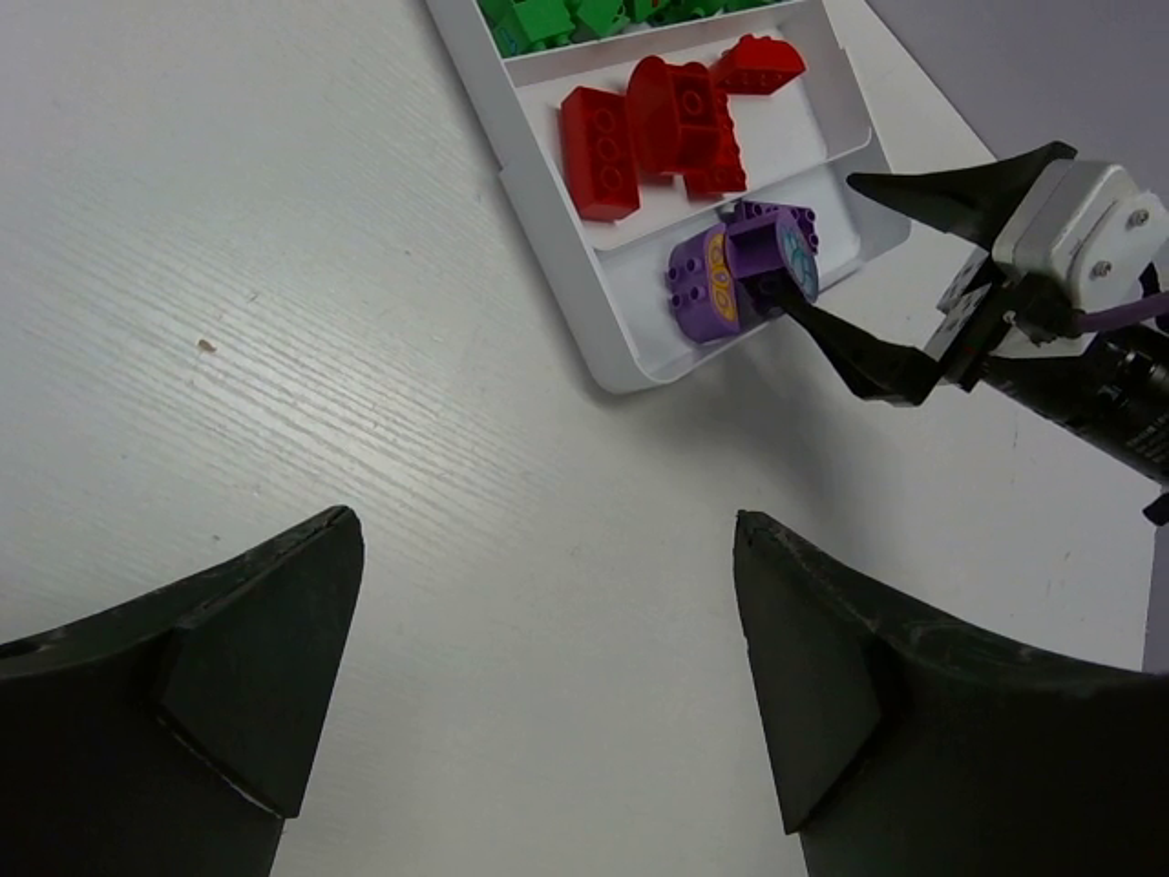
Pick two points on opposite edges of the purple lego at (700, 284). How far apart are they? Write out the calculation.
True span ~ 3.8 cm
Endpoints: (669, 289), (734, 279)
Apparent span = sqrt((734 - 669)**2 + (289 - 279)**2) = 66 px
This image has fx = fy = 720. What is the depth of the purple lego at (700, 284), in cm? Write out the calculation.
Distance from the camera = focal length * true span / apparent span = 720 * 3.8 / 66 = 41.5 cm
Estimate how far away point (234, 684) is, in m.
0.095
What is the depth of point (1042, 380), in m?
0.322
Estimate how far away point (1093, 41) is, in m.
0.526
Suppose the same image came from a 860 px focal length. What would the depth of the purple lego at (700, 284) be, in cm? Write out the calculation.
Distance from the camera = focal length * true span / apparent span = 860 * 3.8 / 66 = 49.5 cm
